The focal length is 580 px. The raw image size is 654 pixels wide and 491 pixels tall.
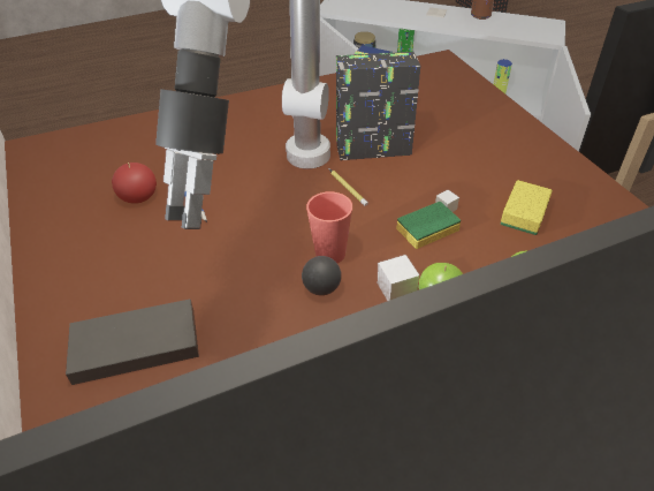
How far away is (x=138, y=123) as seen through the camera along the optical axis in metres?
1.32

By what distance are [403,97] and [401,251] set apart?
1.045 ft

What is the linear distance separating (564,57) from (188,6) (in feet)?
5.10

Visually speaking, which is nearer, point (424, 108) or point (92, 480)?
point (92, 480)

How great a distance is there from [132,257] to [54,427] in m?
0.74

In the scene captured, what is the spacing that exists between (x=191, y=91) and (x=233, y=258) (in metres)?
0.43

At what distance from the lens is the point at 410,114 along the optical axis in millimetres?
1150

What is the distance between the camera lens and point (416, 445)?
18.90 inches

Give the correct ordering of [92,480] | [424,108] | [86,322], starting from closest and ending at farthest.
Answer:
[92,480] → [86,322] → [424,108]

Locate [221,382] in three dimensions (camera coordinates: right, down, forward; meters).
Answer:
(-0.058, 0.075, 0.325)

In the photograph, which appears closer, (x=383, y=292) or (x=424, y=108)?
(x=383, y=292)

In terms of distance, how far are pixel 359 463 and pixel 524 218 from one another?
693mm

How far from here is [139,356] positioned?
2.744ft

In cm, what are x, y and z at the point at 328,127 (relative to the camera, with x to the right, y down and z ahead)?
(0.5, -26.5, 130.1)

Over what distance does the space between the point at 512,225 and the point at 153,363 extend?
0.65 meters

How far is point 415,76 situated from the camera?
43.01 inches

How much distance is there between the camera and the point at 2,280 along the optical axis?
925 millimetres

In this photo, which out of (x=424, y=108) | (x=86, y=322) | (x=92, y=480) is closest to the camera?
(x=92, y=480)

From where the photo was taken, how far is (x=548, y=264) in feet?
1.26

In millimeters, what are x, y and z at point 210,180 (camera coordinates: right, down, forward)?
(-128, -72, 644)

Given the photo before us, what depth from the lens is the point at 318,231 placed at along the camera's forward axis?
93.8 centimetres

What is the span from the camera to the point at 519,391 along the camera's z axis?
1.635 feet
